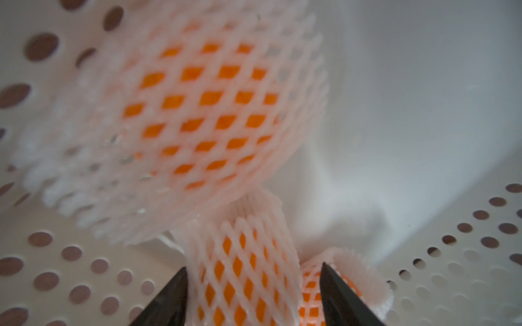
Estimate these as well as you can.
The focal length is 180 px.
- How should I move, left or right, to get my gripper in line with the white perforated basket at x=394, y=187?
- right
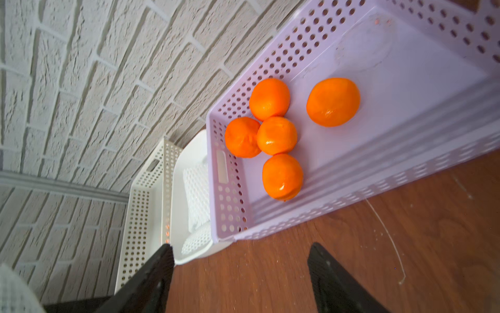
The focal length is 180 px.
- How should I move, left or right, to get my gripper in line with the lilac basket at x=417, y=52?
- right
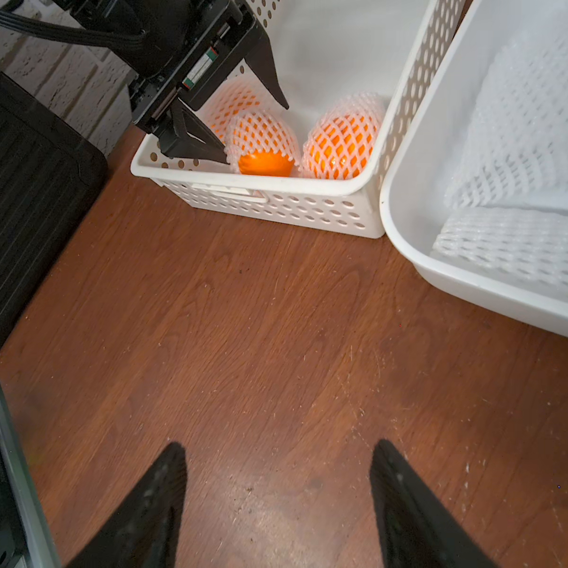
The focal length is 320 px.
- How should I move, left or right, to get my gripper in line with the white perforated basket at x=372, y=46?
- right
